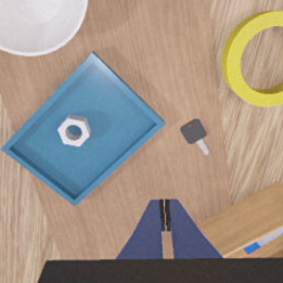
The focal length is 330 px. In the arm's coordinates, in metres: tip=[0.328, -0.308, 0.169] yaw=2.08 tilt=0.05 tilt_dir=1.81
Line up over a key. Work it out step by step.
Key: at (194, 133)
Spot straight below the gripper: (145, 92)
Gap right in the image ≈ 0.062 m
Gap up in the image ≈ -0.055 m
Image right, in the arm's axes = (cos(yaw), sin(yaw)) = (cos(2.08), sin(2.08)) = (-0.487, 0.873)
Image up, in the arm's axes = (-sin(yaw), cos(yaw)) = (-0.873, -0.487)
Move = gap right × image right + gap up × image up = 0.062 × (-0.487, 0.873) + (-0.055) × (-0.873, -0.487) = (0.018, 0.081) m
Target = tip + move = (0.328, -0.308) + (0.018, 0.081) = (0.346, -0.227) m
Distance to move = √(0.018² + 0.081²) = 0.083 m
Lined up already (within 0.02 m)? 0.083 ≥ 0.02, so no
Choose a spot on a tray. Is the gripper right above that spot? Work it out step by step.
Tray: at (106, 140)
Spot straight below the gripper: (145, 92)
Gap right in the image ≈ -0.049 m
Gap up in the image ≈ -0.060 m
Image right, in the arm's axes = (cos(yaw), sin(yaw)) = (cos(2.08), sin(2.08)) = (-0.487, 0.873)
Image up, in the arm's axes = (-sin(yaw), cos(yaw)) = (-0.873, -0.487)
Move = gap right × image right + gap up × image up = -0.049 × (-0.487, 0.873) + (-0.060) × (-0.873, -0.487) = (0.076, -0.014) m
Target = tip + move = (0.328, -0.308) + (0.076, -0.014) = (0.404, -0.322) m
Distance to move = √(0.076² + (-0.014)²) = 0.077 m
Lined up (within 0.02 m)? 0.077 ≥ 0.02, so no
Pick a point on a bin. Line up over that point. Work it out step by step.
Bin: at (264, 221)
Spot straight below the gripper: (145, 92)
Gap right in the image ≈ 0.142 m
Gap up in the image ≈ -0.152 m
Image right, in the arm's axes = (cos(yaw), sin(yaw)) = (cos(2.08), sin(2.08)) = (-0.487, 0.873)
Image up, in the arm's axes = (-sin(yaw), cos(yaw)) = (-0.873, -0.487)
Move = gap right × image right + gap up × image up = 0.142 × (-0.487, 0.873) + (-0.152) × (-0.873, -0.487) = (0.064, 0.198) m
Target = tip + move = (0.328, -0.308) + (0.064, 0.198) = (0.392, -0.110) m
Distance to move = √(0.064² + 0.198²) = 0.208 m
Lined up already (within 0.02 m)? 0.208 ≥ 0.02, so no
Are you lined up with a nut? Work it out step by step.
Nut: at (70, 137)
Spot straight below the gripper: (145, 92)
Gap right in the image ≈ -0.091 m
Gap up in the image ≈ -0.051 m
Image right, in the arm's axes = (cos(yaw), sin(yaw)) = (cos(2.08), sin(2.08)) = (-0.487, 0.873)
Image up, in the arm's axes = (-sin(yaw), cos(yaw)) = (-0.873, -0.487)
Move = gap right × image right + gap up × image up = -0.091 × (-0.487, 0.873) + (-0.051) × (-0.873, -0.487) = (0.089, -0.055) m
Target = tip + move = (0.328, -0.308) + (0.089, -0.055) = (0.417, -0.363) m
Distance to move = √(0.089² + (-0.055)²) = 0.105 m
Lined up (within 0.02 m)? 0.105 ≥ 0.02, so no
